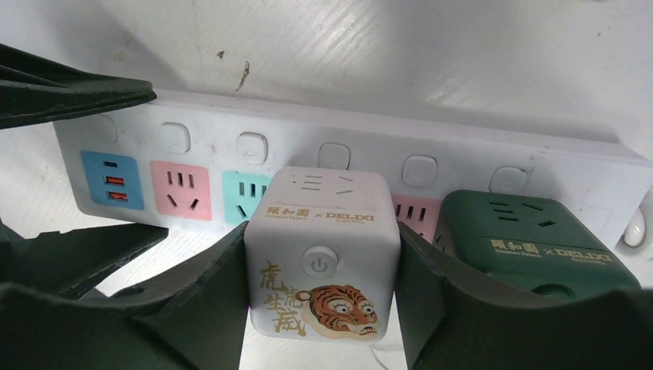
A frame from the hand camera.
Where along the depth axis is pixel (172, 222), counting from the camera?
0.197 m
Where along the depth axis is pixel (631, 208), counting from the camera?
0.166 m
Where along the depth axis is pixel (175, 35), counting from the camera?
0.176 m
